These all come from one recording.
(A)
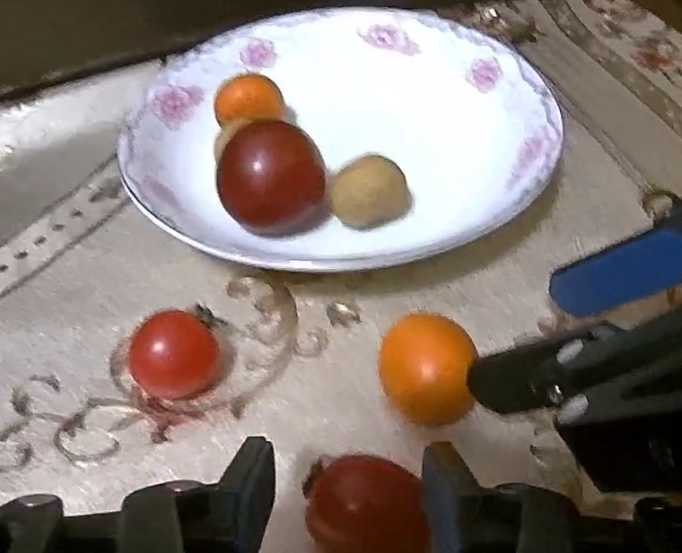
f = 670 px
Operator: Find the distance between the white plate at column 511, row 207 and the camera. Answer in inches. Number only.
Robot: 8.7
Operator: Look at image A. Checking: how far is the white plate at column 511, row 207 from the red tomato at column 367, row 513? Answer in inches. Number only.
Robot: 4.5
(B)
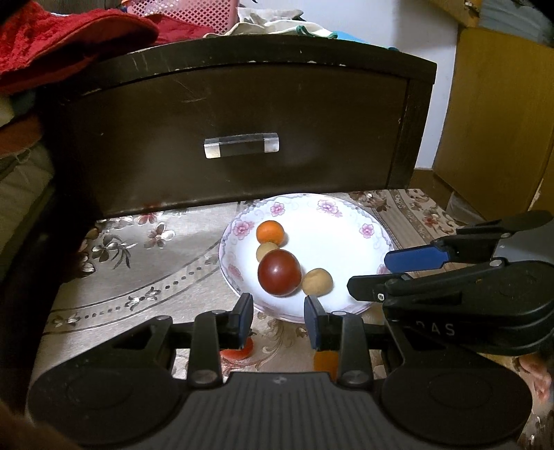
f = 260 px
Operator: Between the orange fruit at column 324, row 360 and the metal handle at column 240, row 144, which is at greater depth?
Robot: metal handle
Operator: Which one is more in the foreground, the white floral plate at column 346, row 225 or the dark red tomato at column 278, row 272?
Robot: dark red tomato
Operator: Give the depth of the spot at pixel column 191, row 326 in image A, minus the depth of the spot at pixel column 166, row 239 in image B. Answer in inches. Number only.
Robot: -3.8
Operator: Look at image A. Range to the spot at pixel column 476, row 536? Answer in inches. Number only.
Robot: 3.9
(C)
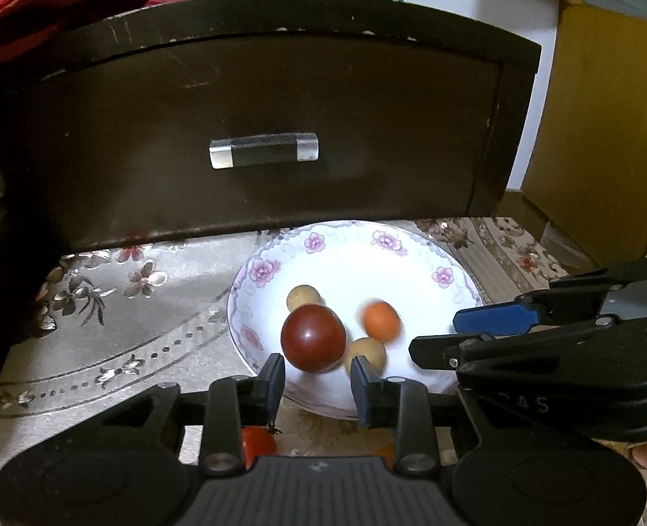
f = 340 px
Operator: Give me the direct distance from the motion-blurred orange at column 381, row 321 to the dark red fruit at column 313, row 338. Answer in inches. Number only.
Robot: 2.2
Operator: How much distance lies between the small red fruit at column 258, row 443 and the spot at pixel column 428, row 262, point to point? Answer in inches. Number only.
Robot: 7.4
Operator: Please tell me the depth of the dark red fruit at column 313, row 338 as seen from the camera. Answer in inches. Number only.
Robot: 7.3
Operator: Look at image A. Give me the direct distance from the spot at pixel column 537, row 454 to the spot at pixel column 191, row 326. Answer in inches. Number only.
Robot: 4.5
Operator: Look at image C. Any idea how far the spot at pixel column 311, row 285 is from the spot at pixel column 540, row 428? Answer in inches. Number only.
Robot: 8.4
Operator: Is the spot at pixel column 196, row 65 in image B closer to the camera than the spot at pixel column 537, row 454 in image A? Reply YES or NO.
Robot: NO
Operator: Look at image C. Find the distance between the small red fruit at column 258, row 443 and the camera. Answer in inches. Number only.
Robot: 6.1
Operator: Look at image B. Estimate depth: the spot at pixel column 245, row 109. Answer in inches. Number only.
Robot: 10.6
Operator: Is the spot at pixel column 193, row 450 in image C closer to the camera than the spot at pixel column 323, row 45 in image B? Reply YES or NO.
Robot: YES
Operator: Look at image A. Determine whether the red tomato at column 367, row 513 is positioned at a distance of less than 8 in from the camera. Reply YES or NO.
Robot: YES
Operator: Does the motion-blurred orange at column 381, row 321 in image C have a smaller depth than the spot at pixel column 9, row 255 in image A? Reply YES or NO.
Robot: YES
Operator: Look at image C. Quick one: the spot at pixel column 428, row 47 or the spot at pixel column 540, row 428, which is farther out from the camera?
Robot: spot at pixel column 428, row 47
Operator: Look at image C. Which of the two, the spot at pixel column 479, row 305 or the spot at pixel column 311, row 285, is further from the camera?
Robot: spot at pixel column 311, row 285
